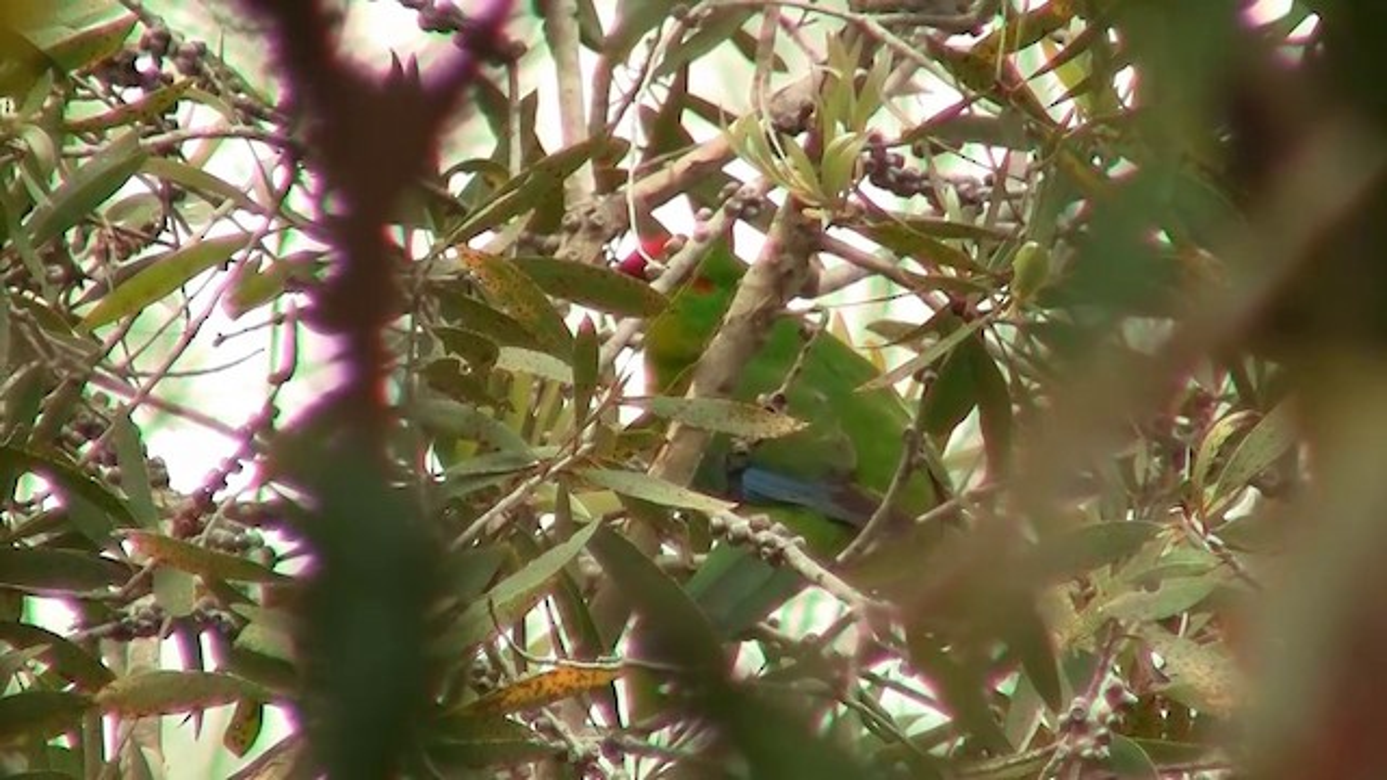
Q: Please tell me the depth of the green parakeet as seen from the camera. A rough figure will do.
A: 1.5 m
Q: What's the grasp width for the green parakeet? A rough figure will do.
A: 0.1 m
